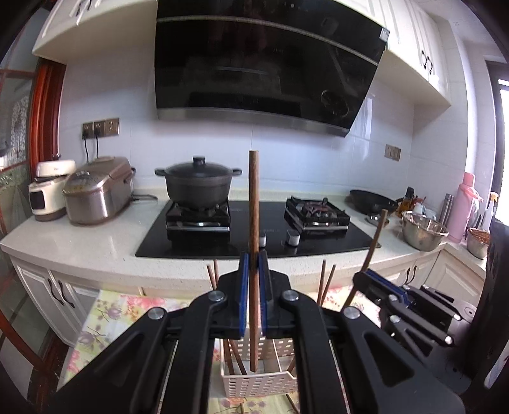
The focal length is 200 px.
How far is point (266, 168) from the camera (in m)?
0.974
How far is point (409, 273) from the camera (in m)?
0.662
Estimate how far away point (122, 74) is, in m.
0.645
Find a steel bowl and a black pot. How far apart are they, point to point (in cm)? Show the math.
Steel bowl: pixel (419, 236), depth: about 57.6 cm
Black pot: pixel (197, 184), depth: about 56.4 cm
Gap across the image: about 85.7 cm
Depth gap = 57.6 - 56.4 = 1.2 cm
Distance = sqrt(gap across the image^2 + depth gap^2) = sqrt(85.7^2 + 1.2^2) = 85.7 cm
